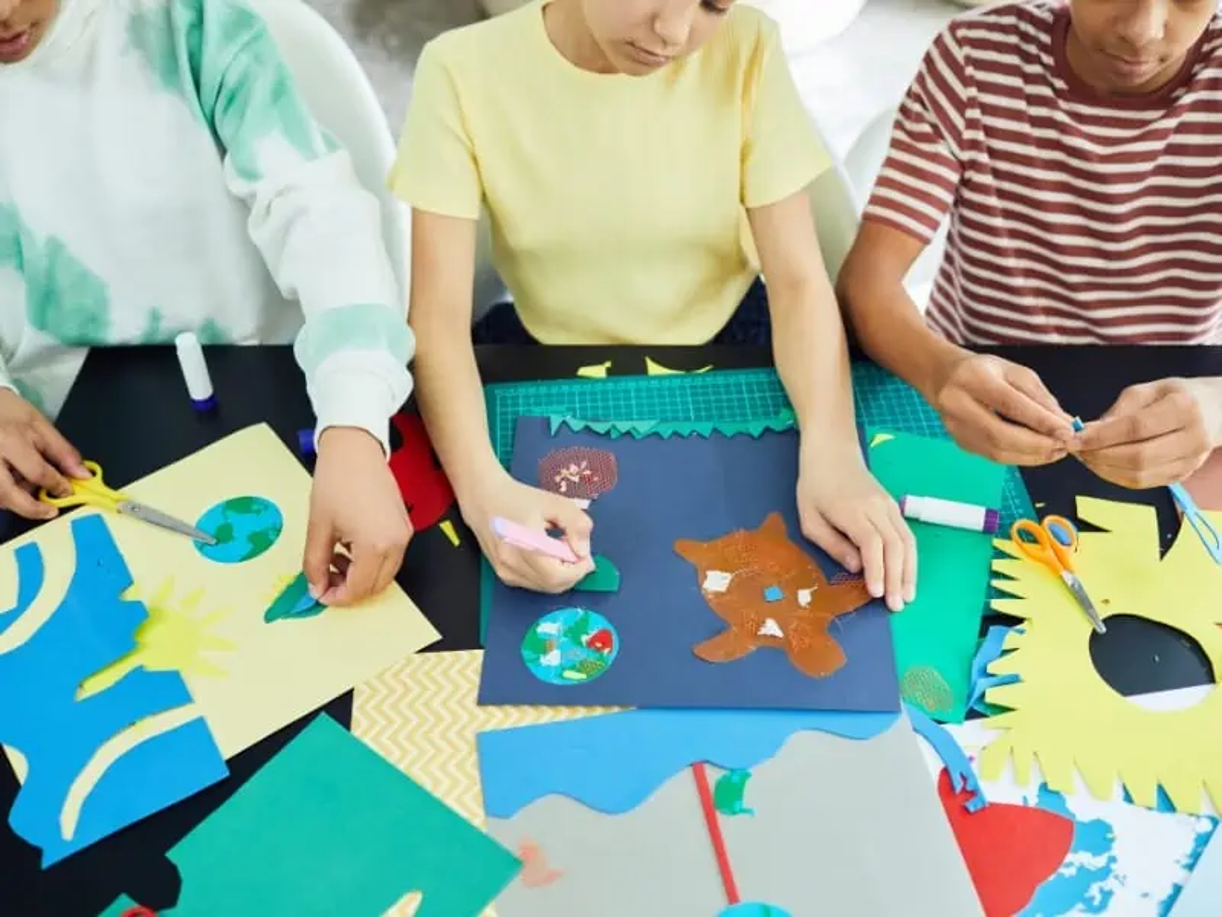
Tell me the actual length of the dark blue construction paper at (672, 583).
0.42 metres
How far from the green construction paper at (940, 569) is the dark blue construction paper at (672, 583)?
0.27 metres
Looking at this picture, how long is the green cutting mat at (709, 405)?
0.60 metres
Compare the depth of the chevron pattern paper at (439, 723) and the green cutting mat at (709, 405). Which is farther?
The green cutting mat
